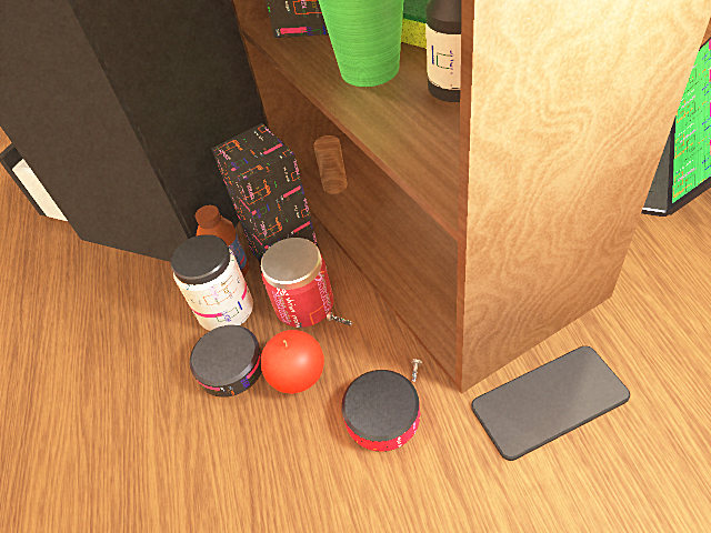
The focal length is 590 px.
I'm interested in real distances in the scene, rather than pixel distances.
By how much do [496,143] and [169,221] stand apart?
49.8 cm

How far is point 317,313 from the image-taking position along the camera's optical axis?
739mm

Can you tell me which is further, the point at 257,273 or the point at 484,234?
the point at 257,273

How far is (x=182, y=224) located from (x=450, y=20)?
16.88 inches

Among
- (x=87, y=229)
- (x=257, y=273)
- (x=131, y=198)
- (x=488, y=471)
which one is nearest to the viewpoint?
(x=488, y=471)

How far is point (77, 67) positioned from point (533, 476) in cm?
62.9

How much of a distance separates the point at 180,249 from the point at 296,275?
147 millimetres

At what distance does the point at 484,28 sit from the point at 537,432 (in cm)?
44.0

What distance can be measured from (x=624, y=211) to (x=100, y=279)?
2.281 ft

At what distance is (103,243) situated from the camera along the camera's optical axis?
894mm

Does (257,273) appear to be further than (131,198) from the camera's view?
Yes

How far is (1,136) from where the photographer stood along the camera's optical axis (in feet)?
3.69

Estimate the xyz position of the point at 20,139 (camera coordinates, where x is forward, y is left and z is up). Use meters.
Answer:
(0.754, 0.428, 0.163)

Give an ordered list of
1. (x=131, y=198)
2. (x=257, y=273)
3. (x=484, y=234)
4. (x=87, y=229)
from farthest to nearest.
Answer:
1. (x=87, y=229)
2. (x=257, y=273)
3. (x=131, y=198)
4. (x=484, y=234)

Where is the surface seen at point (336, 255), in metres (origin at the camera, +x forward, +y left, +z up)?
(0.828, 0.027, 0.015)

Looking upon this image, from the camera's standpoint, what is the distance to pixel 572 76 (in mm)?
410

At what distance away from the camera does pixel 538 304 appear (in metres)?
0.63

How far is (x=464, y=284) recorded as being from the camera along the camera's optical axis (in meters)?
0.52

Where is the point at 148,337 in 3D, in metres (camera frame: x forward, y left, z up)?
(0.778, 0.273, -0.093)

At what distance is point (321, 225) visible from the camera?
86.9 centimetres

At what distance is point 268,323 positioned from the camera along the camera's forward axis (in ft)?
2.52

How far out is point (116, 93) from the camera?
0.62 metres
